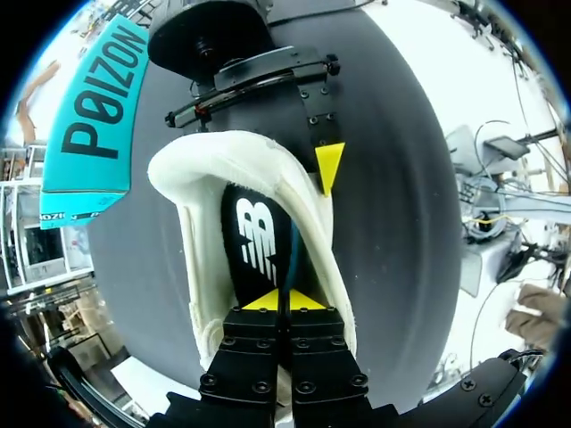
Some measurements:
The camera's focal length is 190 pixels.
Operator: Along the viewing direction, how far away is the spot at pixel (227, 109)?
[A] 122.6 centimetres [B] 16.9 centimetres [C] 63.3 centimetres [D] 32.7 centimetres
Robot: B
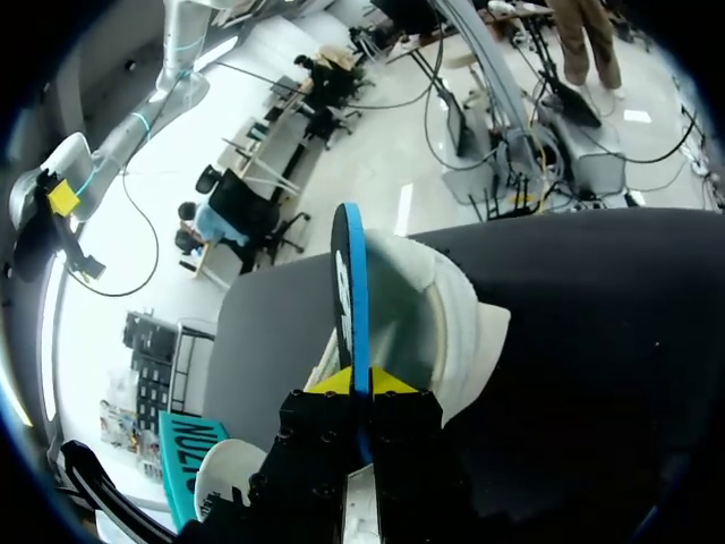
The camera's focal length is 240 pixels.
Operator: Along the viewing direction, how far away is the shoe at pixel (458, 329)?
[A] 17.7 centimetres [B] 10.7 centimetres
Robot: B
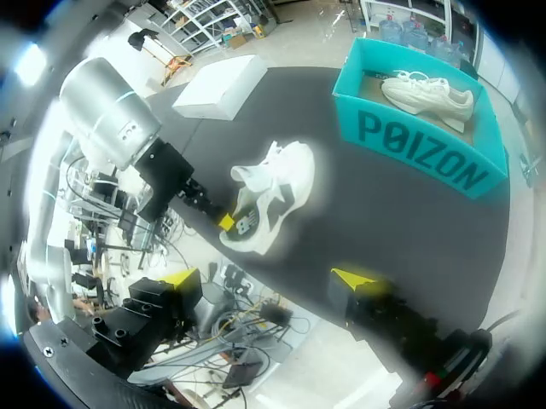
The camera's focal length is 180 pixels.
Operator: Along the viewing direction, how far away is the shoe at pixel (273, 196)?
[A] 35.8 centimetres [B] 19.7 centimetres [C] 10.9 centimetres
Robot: A
